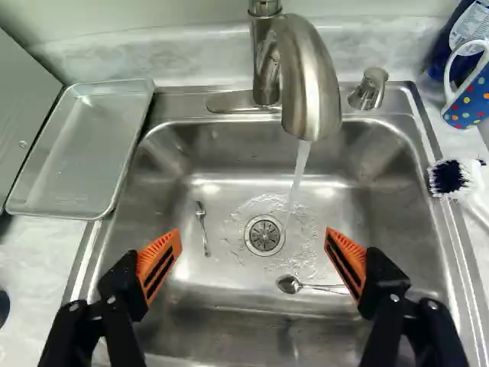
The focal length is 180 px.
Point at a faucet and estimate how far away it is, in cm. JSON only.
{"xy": [289, 49], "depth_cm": 14.4}
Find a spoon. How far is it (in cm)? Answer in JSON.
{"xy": [289, 284], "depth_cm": 43.4}
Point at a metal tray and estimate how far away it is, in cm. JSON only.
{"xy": [72, 175], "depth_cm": 34.2}
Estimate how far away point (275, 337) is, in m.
0.37
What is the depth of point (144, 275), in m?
0.12
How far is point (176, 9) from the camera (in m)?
0.32
